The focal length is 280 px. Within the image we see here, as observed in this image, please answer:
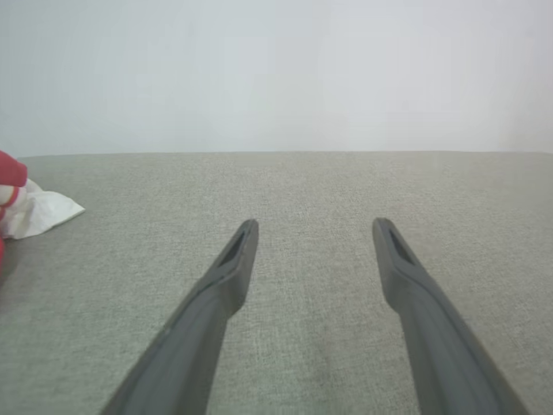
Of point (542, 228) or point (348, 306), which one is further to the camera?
point (542, 228)

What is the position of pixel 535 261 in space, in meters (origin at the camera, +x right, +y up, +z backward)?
(0.225, -0.046, -0.208)

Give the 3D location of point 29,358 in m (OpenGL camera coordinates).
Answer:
(-0.131, -0.080, -0.153)

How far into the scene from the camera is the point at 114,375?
5.75 inches

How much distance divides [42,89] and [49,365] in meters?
0.498

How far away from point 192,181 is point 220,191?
0.040m

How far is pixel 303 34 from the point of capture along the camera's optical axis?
1.587ft

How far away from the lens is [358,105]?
554 mm

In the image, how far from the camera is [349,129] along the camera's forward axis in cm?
57.7

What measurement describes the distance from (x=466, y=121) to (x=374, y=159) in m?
0.386

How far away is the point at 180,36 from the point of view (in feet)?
1.538

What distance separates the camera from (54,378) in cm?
14.5

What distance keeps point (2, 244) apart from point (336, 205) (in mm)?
261

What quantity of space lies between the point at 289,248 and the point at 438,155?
0.336m

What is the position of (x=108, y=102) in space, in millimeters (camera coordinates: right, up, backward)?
(-281, 176, -505)

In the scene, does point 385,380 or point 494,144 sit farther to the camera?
point 494,144

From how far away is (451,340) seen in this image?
5.7 cm

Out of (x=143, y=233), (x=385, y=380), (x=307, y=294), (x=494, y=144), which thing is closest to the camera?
(x=385, y=380)

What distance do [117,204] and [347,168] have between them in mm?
254

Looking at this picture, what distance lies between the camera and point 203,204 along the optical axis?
10.59 inches

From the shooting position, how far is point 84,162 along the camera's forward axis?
14.24 inches

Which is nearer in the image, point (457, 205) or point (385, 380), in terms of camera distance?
point (385, 380)

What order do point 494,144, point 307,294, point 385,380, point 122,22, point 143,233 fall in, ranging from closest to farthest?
point 385,380 → point 307,294 → point 143,233 → point 122,22 → point 494,144
